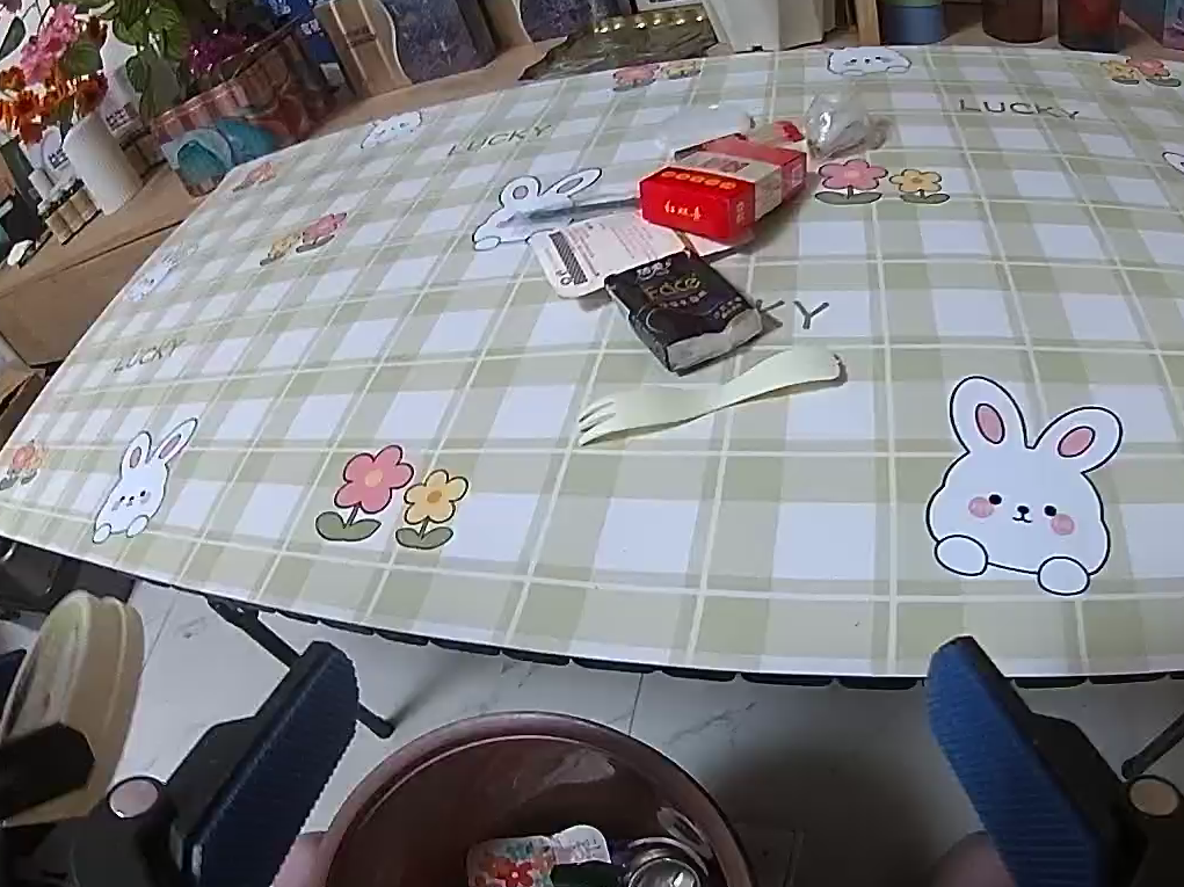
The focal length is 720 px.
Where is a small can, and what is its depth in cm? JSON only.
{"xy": [668, 884], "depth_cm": 40.4}
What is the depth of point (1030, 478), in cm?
24.0
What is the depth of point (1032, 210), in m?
0.343
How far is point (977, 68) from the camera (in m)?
0.476
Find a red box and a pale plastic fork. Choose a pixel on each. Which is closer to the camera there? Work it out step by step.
Red box: at (703, 202), depth ≈ 34.6 cm
Pale plastic fork: at (703, 402), depth ≈ 30.1 cm
Compare the depths: 30.1 < 34.6
Closer: pale plastic fork
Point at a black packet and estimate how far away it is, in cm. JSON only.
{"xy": [684, 305], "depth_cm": 31.9}
